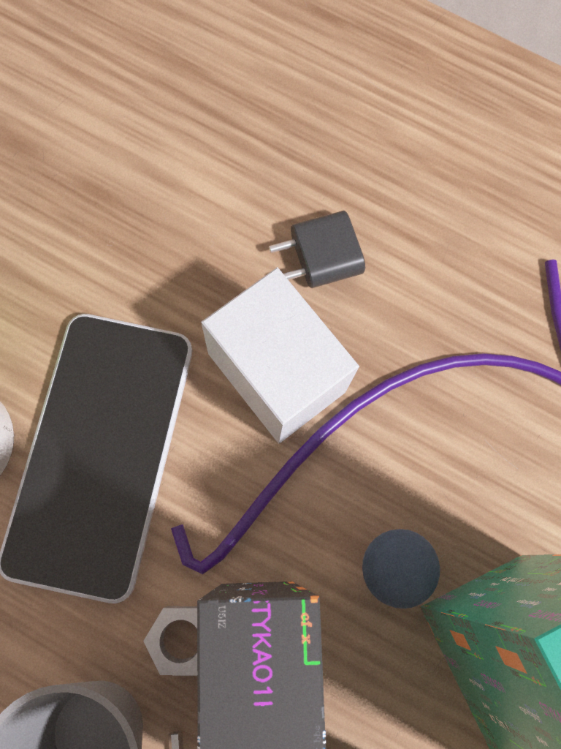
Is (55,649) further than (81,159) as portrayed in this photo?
No

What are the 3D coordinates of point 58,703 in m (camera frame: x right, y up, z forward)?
(-0.109, -0.161, 0.362)

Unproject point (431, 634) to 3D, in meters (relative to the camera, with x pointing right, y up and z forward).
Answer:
(0.081, -0.139, 0.394)

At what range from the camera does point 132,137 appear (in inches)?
18.12

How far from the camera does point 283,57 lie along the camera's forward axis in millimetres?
478

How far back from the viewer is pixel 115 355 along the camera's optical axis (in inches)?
16.42

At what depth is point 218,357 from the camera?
1.312 ft

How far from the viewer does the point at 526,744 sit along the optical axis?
30.2cm

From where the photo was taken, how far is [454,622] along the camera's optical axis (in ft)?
1.092

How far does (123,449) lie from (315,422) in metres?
0.108

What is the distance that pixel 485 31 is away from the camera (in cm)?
48.8

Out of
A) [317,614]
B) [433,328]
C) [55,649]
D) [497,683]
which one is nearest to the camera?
[317,614]

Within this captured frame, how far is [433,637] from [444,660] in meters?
0.013

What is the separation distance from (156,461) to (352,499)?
110 millimetres

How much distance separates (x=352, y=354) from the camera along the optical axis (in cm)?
43.1

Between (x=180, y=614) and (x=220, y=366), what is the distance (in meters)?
0.134

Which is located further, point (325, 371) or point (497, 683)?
point (325, 371)
